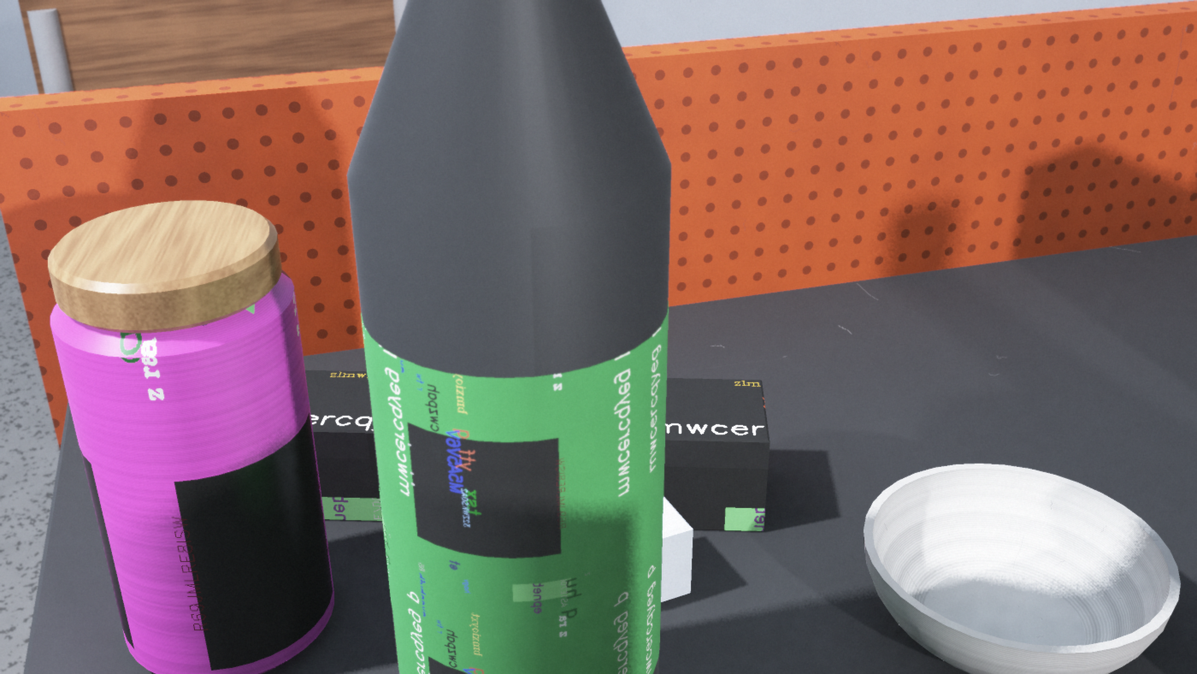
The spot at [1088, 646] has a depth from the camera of 36.9 centimeters.
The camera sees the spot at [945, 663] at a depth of 41.2 centimeters.
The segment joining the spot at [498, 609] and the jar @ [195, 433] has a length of 10.8 centimeters.
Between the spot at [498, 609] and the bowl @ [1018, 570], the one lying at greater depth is the bowl @ [1018, 570].
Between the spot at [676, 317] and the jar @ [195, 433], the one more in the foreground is the jar @ [195, 433].
